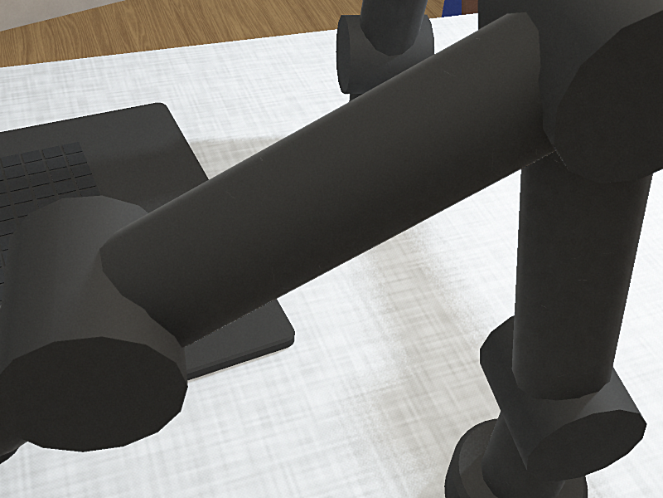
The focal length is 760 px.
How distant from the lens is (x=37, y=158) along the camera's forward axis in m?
0.728

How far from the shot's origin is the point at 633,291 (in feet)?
2.202

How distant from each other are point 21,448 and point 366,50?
1.388 feet

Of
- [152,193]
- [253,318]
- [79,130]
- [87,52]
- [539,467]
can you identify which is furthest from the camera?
[87,52]

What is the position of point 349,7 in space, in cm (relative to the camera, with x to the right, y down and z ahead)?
(6.6, -89.5, 283.0)

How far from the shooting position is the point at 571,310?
341 millimetres

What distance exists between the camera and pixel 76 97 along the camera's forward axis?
82.9cm

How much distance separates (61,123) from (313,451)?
0.445 meters

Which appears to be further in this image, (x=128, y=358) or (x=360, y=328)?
(x=360, y=328)

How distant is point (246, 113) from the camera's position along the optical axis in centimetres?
83.0

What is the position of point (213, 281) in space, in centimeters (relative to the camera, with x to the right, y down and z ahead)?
(-4.1, 1.1, 26.7)

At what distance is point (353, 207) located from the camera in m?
0.260

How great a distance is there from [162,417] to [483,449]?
279 millimetres

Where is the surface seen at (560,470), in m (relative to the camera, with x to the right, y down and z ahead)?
(0.126, 0.122, 0.419)

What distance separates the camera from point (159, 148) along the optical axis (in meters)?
0.753

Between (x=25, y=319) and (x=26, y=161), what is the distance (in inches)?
20.08

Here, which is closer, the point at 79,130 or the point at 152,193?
the point at 152,193

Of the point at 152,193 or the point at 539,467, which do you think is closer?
the point at 539,467

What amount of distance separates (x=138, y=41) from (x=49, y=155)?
1.944 metres

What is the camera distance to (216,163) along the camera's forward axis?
0.762 m

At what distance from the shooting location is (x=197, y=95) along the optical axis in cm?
84.9

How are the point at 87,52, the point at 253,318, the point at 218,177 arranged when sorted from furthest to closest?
the point at 87,52, the point at 253,318, the point at 218,177

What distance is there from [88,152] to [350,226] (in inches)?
21.35
